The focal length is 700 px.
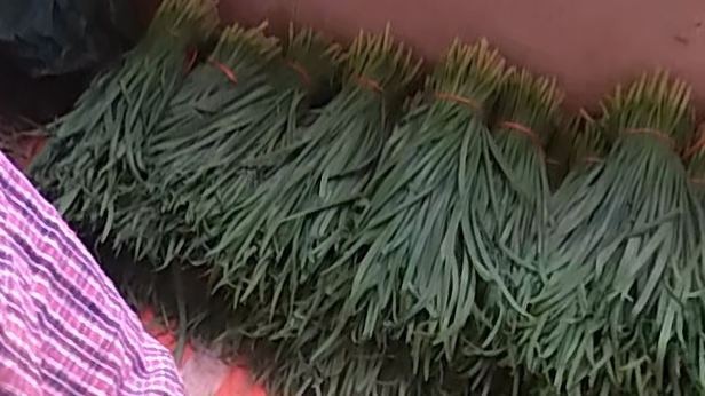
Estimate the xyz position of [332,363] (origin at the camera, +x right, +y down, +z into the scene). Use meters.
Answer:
(-0.027, 0.225, 0.948)

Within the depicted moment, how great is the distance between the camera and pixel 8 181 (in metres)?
0.309

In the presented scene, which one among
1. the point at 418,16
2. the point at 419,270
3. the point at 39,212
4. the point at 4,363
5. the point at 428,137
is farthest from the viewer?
the point at 418,16

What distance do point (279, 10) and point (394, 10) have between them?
204mm

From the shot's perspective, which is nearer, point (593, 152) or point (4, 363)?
point (4, 363)

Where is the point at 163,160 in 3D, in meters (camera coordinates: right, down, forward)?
(-0.281, -0.055, 1.033)

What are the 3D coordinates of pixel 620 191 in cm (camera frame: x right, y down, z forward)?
(39.0, -0.9, 101.3)

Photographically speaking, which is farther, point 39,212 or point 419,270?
point 419,270

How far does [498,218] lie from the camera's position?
980 mm

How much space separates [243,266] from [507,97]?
50.0 cm

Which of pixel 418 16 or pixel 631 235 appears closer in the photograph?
pixel 631 235

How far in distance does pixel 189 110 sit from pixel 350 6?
13.67 inches

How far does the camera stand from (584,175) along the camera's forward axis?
1.083m

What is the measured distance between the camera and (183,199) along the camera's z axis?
101.2 cm

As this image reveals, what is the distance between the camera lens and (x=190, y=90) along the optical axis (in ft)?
3.707

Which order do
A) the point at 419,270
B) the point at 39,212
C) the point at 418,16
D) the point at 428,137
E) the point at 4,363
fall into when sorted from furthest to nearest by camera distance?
1. the point at 418,16
2. the point at 428,137
3. the point at 419,270
4. the point at 39,212
5. the point at 4,363

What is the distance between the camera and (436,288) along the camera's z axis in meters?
0.920

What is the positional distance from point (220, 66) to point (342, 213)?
0.352 meters

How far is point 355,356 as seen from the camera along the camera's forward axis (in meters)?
0.943

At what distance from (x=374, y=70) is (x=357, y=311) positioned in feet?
1.514

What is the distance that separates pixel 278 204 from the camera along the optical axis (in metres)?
1.011

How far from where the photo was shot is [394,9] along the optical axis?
3.919ft

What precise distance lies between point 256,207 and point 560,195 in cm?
45.9
